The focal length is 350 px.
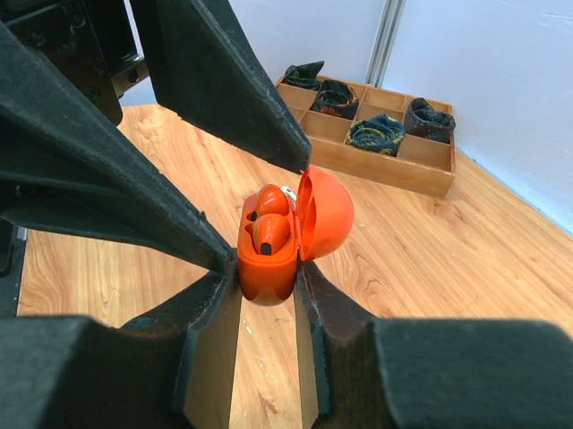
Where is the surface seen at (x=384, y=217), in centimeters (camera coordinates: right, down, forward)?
(14.5, 0.8, 50.0)

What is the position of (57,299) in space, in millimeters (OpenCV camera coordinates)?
(-234, 91, 356)

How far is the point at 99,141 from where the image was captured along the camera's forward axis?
8.3cm

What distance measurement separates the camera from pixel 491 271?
0.444 m

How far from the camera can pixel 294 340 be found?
1.148 feet

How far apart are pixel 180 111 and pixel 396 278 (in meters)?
0.350

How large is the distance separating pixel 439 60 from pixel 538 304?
20.13 inches

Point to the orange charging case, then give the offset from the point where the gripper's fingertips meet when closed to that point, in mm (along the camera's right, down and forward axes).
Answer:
(266,264), offset (1, -3, -40)

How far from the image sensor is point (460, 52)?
655 mm

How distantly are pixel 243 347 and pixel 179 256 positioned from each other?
10.17 inches

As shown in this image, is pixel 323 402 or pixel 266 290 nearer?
pixel 323 402

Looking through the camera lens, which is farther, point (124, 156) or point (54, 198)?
point (54, 198)

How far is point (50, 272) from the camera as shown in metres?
0.379

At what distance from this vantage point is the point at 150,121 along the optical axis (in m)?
0.631

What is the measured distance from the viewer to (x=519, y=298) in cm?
41.7

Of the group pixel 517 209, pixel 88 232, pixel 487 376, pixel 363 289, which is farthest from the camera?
pixel 517 209

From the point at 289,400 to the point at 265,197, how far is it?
247 millimetres

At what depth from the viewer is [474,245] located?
0.477 meters
